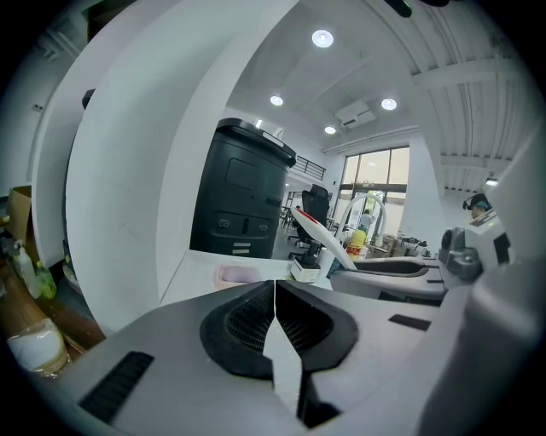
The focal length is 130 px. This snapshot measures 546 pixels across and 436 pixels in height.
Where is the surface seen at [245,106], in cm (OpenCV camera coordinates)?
(-116.2, -457.1, 421.3)

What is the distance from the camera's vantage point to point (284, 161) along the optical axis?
73.3 centimetres

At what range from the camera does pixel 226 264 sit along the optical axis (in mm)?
339

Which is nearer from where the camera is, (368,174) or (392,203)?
(392,203)

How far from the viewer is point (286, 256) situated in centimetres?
218.1

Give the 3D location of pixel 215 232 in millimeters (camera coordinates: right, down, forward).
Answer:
(-276, 72, 576)

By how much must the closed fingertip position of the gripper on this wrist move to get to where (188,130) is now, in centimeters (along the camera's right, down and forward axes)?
(-14.2, -19.0, 4.7)

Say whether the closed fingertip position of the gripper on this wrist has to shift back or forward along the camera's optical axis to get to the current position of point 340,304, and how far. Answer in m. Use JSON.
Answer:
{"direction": "back", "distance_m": 0.051}

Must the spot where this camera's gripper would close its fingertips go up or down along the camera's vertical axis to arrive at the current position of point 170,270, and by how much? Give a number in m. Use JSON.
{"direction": "down", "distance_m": 0.051}

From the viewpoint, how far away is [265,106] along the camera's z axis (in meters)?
4.247

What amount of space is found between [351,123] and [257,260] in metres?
6.617

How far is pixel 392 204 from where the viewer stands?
148.62 inches

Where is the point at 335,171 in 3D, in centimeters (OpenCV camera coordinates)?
(327.2, -245.5, 622.6)

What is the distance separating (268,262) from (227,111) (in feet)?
20.755

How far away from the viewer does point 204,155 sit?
0.311 meters

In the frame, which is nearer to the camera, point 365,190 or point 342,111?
point 342,111

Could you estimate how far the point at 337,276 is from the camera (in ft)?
0.357

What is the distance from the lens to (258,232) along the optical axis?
72.1 centimetres

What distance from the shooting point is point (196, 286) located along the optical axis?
235 millimetres

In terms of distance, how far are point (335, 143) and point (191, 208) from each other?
7.274 metres

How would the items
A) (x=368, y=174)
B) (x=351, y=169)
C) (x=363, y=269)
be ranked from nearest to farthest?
1. (x=363, y=269)
2. (x=368, y=174)
3. (x=351, y=169)

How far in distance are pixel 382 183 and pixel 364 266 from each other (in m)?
6.125

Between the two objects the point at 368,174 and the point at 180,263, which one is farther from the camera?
the point at 368,174

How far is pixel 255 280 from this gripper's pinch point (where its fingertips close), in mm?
230

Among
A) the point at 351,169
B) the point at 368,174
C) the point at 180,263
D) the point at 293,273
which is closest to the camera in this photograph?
the point at 180,263

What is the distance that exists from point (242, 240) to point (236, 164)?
0.384m

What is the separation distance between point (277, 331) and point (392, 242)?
4.780 metres
